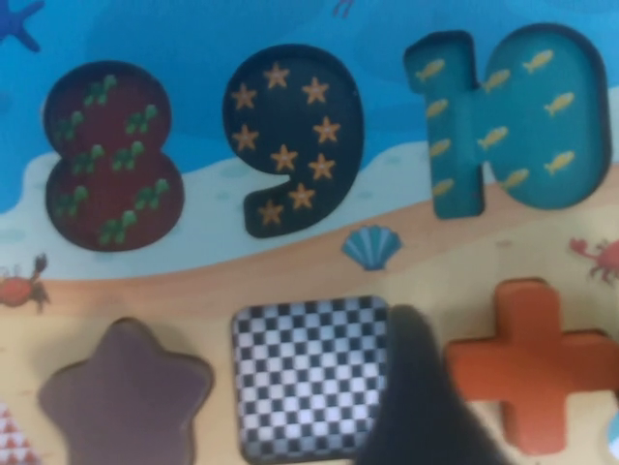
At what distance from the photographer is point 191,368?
0.403 ft

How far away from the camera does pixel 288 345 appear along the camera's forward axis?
128 mm

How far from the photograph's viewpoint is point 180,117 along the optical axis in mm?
126

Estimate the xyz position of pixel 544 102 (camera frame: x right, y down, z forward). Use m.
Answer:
(0.052, -0.029, 0.127)

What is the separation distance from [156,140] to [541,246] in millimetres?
85

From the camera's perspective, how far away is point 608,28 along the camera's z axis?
4.90 inches

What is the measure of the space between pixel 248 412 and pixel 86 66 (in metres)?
0.082

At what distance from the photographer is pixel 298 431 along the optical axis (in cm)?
12.8

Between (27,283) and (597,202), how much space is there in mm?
122

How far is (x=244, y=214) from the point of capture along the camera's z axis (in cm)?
12.6

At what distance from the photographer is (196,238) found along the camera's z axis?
0.414ft

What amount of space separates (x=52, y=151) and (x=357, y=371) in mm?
81

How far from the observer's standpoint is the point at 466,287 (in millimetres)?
125

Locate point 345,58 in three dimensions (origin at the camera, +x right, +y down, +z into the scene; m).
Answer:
(0.009, -0.039, 0.125)

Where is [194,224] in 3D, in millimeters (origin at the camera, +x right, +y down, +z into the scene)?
(-23, -3, 126)

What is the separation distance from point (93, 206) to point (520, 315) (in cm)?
9.3

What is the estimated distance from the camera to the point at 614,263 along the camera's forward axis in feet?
0.408

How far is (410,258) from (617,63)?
0.060 metres
